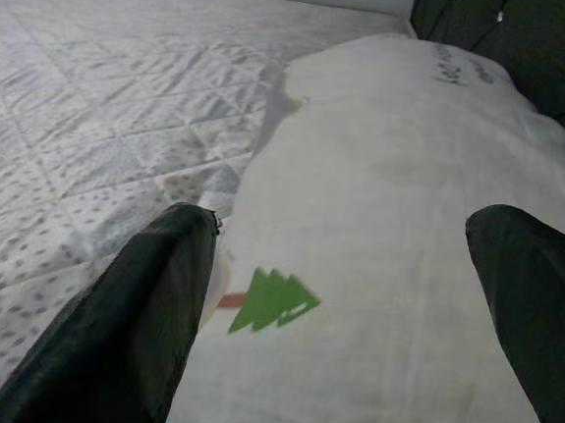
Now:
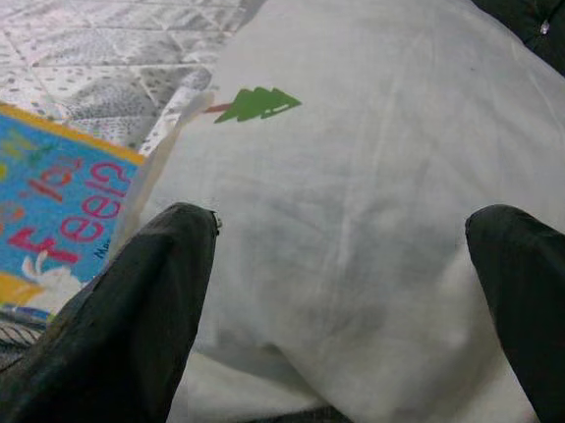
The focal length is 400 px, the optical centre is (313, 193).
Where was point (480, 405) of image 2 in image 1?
out of view
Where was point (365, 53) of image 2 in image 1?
[387, 218]
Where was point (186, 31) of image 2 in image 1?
[208, 122]
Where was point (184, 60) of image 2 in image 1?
[207, 158]
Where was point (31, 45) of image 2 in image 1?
[61, 172]
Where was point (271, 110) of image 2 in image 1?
[288, 313]
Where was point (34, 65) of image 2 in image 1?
[63, 196]
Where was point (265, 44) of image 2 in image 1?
[280, 195]
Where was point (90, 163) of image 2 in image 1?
hidden
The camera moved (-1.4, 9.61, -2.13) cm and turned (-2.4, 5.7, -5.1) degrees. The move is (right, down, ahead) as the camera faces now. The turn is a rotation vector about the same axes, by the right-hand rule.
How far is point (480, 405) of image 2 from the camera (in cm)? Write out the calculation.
Match in image 1: out of view, so can't triangulate
Depth by eye ≈ 19.8 cm
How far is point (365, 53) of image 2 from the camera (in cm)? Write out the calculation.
Match in image 1: (387, 218)
Lens distortion: small
Without the rotation = (387, 218) rotated by (2.4, -5.7, 5.1) degrees = (345, 206)
Disparity in y = 206 − 53 = 153 px
Pixels from centre = 206 − 193 = 13 px
Depth = (focal length × move down − pixels from centre × move ahead) ÷ disparity = (400 × 9.61 − 13 × (-2.13)) ÷ 153 = (3844 − (-27.69)) ÷ 153 = 3871.69 ÷ 153 = 25.3 cm
